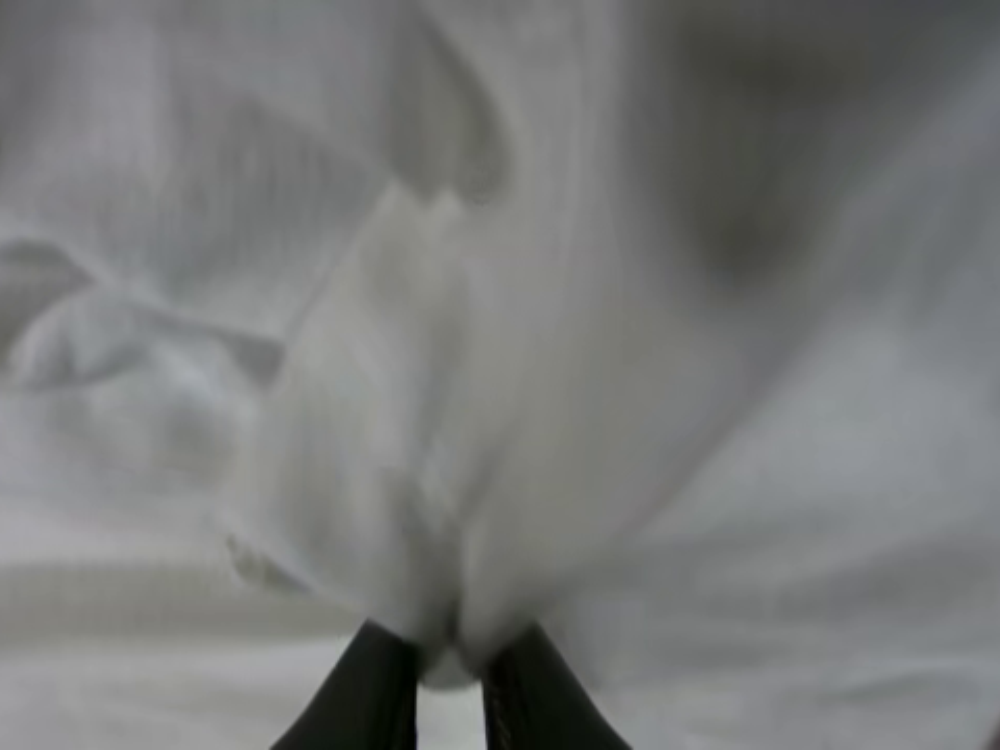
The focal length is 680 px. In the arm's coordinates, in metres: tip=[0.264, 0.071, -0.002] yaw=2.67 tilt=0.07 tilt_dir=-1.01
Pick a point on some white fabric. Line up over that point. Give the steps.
White fabric: pixel (471, 315)
Spot straight below the gripper: (464, 583)
Offset right in the picture: about 0.001 m
Offset up in the picture: about 0.043 m
Picture right, in the arm's axes = (cos(yaw), sin(yaw)) = (cos(2.67), sin(2.67)) = (-0.891, 0.454)
Picture up, in the arm's axes = (-sin(yaw), cos(yaw)) = (-0.454, -0.891)
Move = offset right * picture right + offset up * picture up = 0.001 * (-0.891, 0.454) + 0.043 * (-0.454, -0.891) = (-0.020, -0.038) m
New position = tip + move = (0.264, 0.071) + (-0.020, -0.038) = (0.244, 0.033) m
Length of the move = sqrt((-0.020)^2 + (-0.038)^2) = 0.043 m
Already lined up (within 0.02 m)? 0.043 >= 0.02, so no
